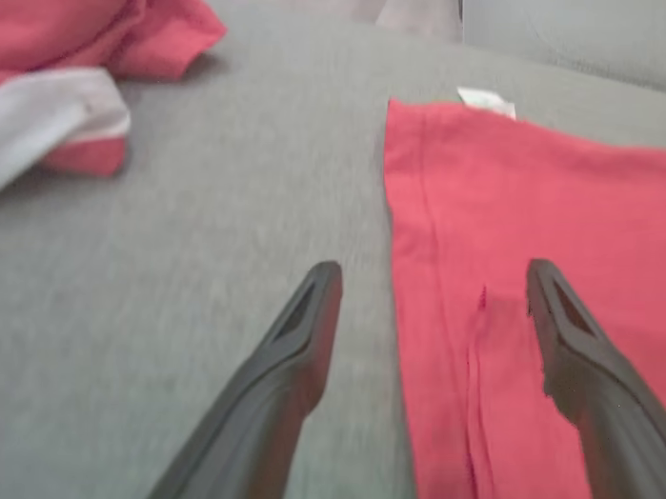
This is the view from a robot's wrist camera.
Input: The spot at (620, 441) vs the spot at (312, 331), which is nearer the lens?
Output: spot at (620, 441)
Input: am i right that the spot at (275, 414) is further from camera than the spot at (503, 15)
Output: no
Input: Tell me by how much the spot at (69, 123) is farther from the camera than the spot at (13, 366). Use centimetres. Just the number.
Output: 3.6
Input: Estimate the distance from the camera to the spot at (561, 311). Use centimetres. Just the number.
Output: 8.5
Input: Kindly provide the distance between the spot at (13, 366) and the spot at (275, 414). Use centimetres. Just the number.
Output: 9.8
Input: How far apart are the spot at (503, 15) and the spot at (561, 311) in real space, point to point (centimetres)? Just the number.
Output: 77.1
